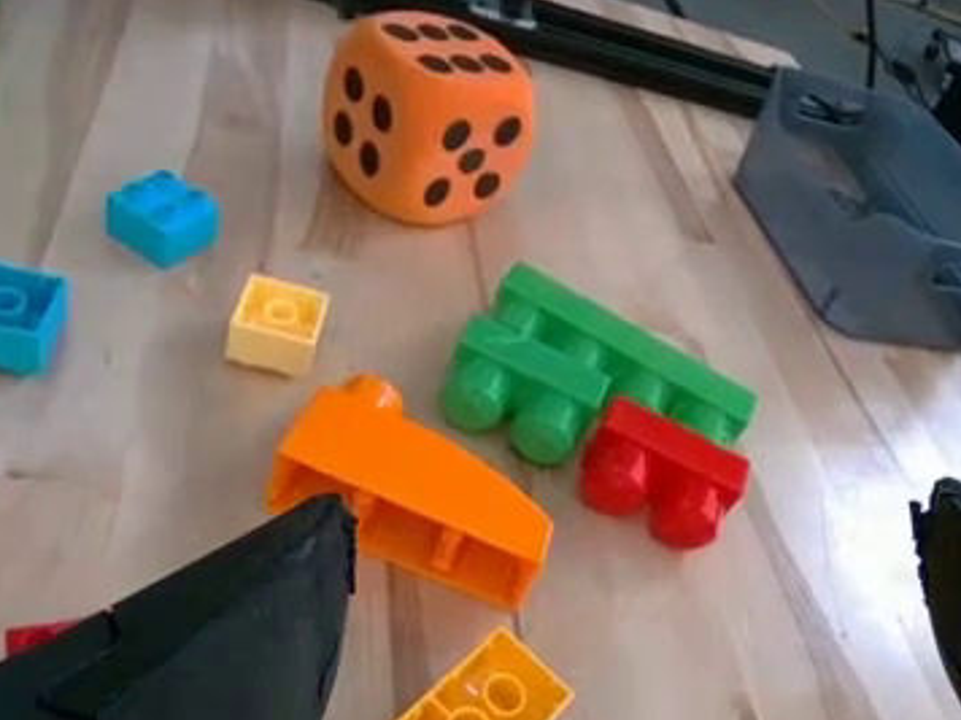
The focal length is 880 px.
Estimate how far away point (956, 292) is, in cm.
52.2
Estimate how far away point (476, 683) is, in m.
0.266
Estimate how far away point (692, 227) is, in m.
0.560
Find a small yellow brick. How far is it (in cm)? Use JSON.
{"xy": [271, 330], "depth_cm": 33.3}
